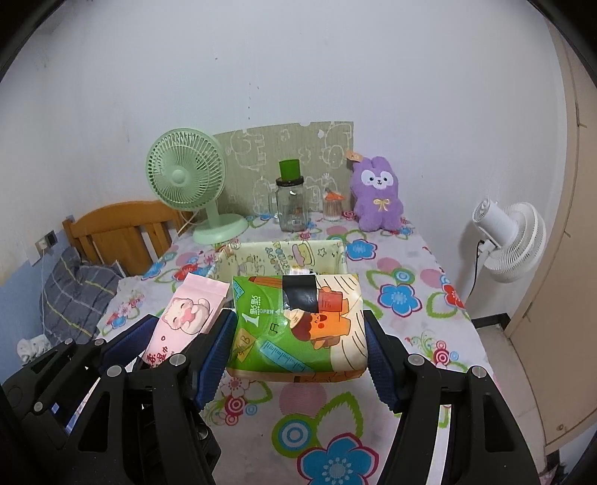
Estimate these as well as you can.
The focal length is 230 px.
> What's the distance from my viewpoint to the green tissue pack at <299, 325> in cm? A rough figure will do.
About 11 centimetres
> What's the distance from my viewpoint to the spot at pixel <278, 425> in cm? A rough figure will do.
About 21 centimetres
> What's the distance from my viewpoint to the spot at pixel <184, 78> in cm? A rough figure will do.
About 50 centimetres
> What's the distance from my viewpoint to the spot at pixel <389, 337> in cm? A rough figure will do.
About 9 centimetres
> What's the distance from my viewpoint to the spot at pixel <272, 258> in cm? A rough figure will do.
About 38 centimetres
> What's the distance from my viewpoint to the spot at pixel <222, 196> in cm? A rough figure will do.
About 73 centimetres
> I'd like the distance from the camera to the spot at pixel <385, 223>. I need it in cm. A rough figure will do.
About 56 centimetres
